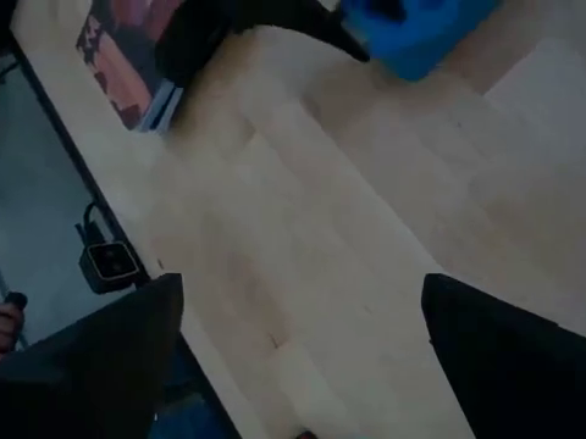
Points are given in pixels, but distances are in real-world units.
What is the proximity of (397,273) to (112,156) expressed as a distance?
33.8cm

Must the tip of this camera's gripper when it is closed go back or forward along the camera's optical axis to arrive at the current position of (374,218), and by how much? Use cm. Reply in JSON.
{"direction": "forward", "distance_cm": 17.7}

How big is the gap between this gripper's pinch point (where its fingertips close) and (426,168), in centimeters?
18.6

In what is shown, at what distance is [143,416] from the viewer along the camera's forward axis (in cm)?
7.7

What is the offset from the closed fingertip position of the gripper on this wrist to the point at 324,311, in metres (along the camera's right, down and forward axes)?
(0.021, 0.053, 0.202)

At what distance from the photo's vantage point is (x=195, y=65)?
0.236 meters

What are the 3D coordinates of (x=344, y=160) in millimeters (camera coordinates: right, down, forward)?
(38, -44, 295)

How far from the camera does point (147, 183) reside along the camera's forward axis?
1.344 ft

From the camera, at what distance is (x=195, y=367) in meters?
0.389

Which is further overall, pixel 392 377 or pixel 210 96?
pixel 210 96

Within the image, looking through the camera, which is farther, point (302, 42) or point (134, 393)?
point (302, 42)

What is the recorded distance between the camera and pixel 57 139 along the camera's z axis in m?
0.495

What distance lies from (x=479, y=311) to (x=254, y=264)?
0.271m

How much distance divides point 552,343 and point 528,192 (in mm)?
198

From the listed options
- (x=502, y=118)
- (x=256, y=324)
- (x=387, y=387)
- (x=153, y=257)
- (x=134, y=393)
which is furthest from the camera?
(x=153, y=257)

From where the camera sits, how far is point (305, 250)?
1.038 ft

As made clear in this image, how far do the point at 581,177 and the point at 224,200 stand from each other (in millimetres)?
256

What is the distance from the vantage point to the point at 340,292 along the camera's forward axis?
0.304 metres

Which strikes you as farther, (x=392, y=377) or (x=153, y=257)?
(x=153, y=257)

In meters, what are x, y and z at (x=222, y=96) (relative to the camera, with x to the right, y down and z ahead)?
(-0.063, -0.110, 0.350)

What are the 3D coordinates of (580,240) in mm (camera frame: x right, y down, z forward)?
(158, 12, 228)

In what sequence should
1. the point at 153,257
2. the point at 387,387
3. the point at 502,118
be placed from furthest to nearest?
the point at 153,257 → the point at 387,387 → the point at 502,118

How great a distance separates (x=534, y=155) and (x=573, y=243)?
0.175ft

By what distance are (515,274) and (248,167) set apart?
0.694 feet

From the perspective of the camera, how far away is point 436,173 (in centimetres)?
26.4

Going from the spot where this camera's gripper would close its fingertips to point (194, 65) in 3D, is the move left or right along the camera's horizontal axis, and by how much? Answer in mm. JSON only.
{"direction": "left", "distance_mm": 62}

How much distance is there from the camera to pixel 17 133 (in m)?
0.553
